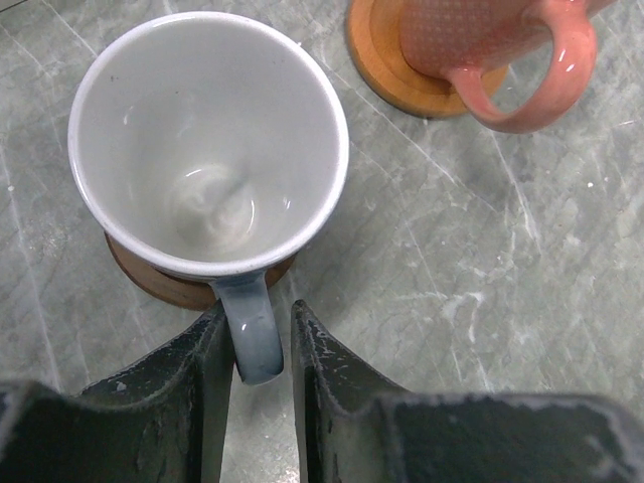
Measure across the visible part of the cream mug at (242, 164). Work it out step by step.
Real span: about 6.7 cm
Edges: (141, 258), (330, 84)
Span in pixels = sqrt((330 - 141)^2 + (258 - 84)^2) = 257 px
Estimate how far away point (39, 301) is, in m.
0.183
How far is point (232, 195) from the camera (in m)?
0.173
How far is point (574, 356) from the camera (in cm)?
21.7
